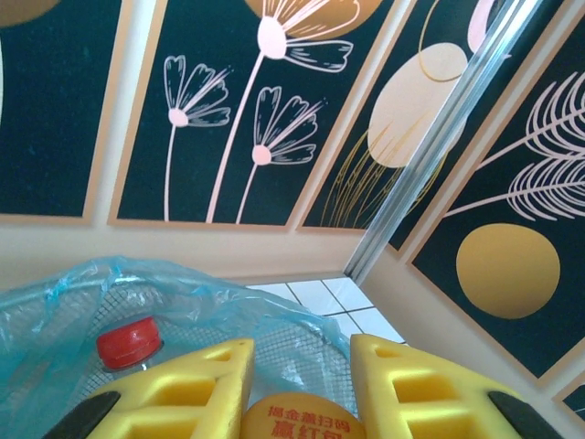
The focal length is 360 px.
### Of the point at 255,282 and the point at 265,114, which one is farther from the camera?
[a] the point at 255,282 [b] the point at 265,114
[a] the point at 255,282

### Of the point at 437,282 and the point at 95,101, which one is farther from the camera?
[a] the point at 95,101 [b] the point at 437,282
[b] the point at 437,282

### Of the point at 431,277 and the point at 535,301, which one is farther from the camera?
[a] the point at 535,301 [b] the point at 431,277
[b] the point at 431,277

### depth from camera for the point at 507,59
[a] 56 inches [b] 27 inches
[b] 27 inches

